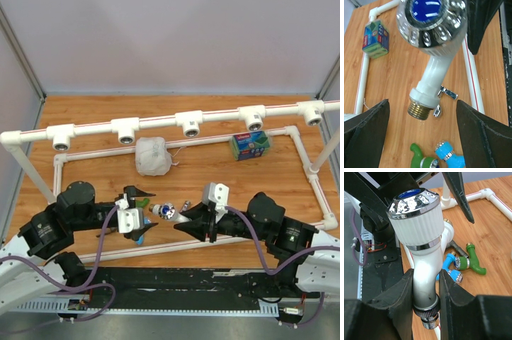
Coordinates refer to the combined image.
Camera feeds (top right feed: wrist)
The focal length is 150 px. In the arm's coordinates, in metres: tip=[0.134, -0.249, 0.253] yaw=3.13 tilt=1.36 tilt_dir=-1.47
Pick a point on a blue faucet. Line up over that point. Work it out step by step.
Blue faucet: pixel (449, 155)
Spot straight below the gripper: (422, 103)
Offset right in the image ≈ -0.045 m (measured in the arm's xy plane; from this camera angle, the point appears right of the landing spot)
Offset up in the image ≈ -0.047 m
Image right, in the arm's axes = (cos(yaw), sin(yaw)) = (cos(3.13), sin(3.13)) = (-1.000, 0.012)
Image up, in the arm's axes = (-sin(yaw), cos(yaw)) = (-0.012, -1.000)
Move = offset right * image right + offset up * image up = -0.045 * (-1.000, 0.012) + (-0.047) * (-0.012, -1.000) = (0.046, 0.046) m
New position = tip + move = (0.134, -0.249) + (0.046, 0.046) = (0.180, -0.203) m
Distance to move = sqrt(0.046^2 + 0.046^2) = 0.065 m
Lined up already (within 0.02 m)? 0.065 >= 0.02, so no
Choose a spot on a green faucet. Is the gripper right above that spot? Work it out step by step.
Green faucet: pixel (424, 160)
Spot straight below the gripper: (422, 103)
Offset right in the image ≈ -0.103 m
Offset up in the image ≈ -0.056 m
Image right, in the arm's axes = (cos(yaw), sin(yaw)) = (cos(3.13), sin(3.13)) = (-1.000, 0.012)
Image up, in the arm's axes = (-sin(yaw), cos(yaw)) = (-0.012, -1.000)
Move = offset right * image right + offset up * image up = -0.103 * (-1.000, 0.012) + (-0.056) * (-0.012, -1.000) = (0.104, 0.055) m
New position = tip + move = (0.134, -0.249) + (0.104, 0.055) = (0.238, -0.194) m
Distance to move = sqrt(0.104^2 + 0.055^2) = 0.118 m
Lined up (within 0.02 m)? 0.118 >= 0.02, so no
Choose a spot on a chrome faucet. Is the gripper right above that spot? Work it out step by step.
Chrome faucet: pixel (451, 93)
Spot straight below the gripper: (422, 103)
Offset right in the image ≈ -0.035 m (measured in the arm's xy plane; from this camera angle, the point appears right of the landing spot)
Offset up in the image ≈ 0.099 m
Image right, in the arm's axes = (cos(yaw), sin(yaw)) = (cos(3.13), sin(3.13)) = (-1.000, 0.012)
Image up, in the arm's axes = (-sin(yaw), cos(yaw)) = (-0.012, -1.000)
Move = offset right * image right + offset up * image up = -0.035 * (-1.000, 0.012) + 0.099 * (-0.012, -1.000) = (0.034, -0.099) m
New position = tip + move = (0.134, -0.249) + (0.034, -0.099) = (0.168, -0.348) m
Distance to move = sqrt(0.034^2 + (-0.099)^2) = 0.105 m
Lined up (within 0.02 m)? 0.105 >= 0.02, so no
